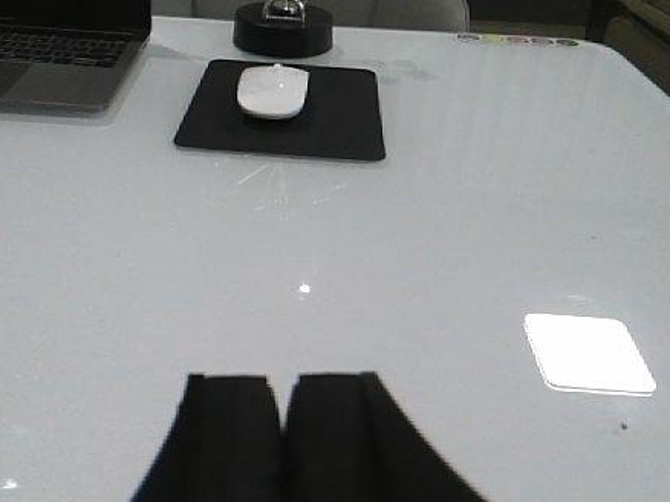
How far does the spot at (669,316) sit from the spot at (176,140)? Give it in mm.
Approximately 354 mm
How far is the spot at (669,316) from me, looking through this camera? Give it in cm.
Approximately 43.7 cm
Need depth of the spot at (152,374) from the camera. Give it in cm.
Approximately 35.4 cm
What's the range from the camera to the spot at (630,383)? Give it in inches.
Approximately 15.2 in
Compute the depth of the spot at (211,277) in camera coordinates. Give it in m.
Approximately 0.425 m
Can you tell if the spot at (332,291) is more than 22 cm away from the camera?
Yes
